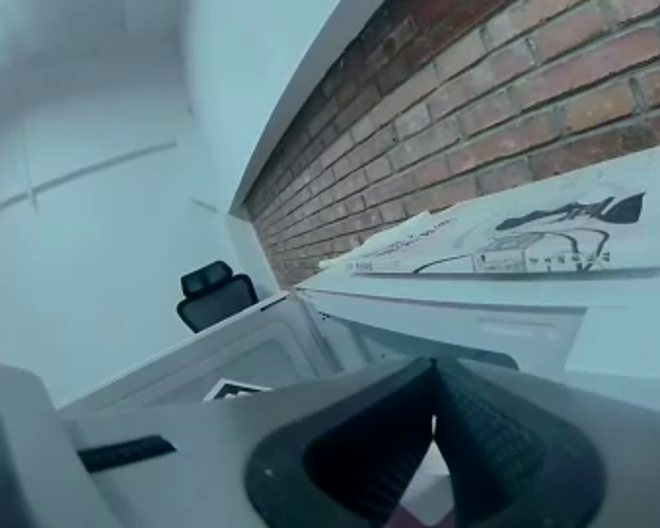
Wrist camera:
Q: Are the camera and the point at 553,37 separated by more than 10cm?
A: Yes
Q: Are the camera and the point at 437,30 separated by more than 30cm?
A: Yes
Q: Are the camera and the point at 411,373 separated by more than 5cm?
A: Yes
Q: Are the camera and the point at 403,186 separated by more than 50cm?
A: Yes
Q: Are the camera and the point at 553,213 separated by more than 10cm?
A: Yes
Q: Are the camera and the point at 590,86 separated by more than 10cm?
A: Yes
